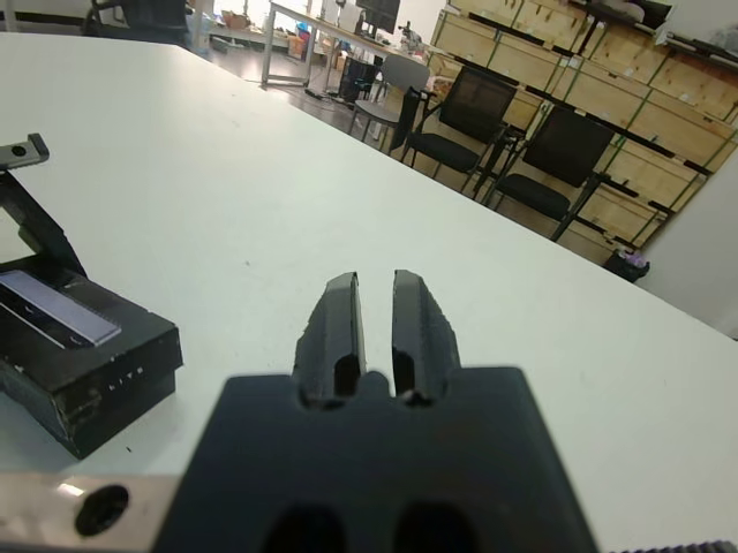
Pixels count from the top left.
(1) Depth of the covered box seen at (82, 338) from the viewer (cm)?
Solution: 13.8
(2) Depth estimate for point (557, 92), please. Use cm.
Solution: 229.2
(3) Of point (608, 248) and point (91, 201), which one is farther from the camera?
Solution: point (608, 248)
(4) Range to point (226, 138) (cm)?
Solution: 46.6
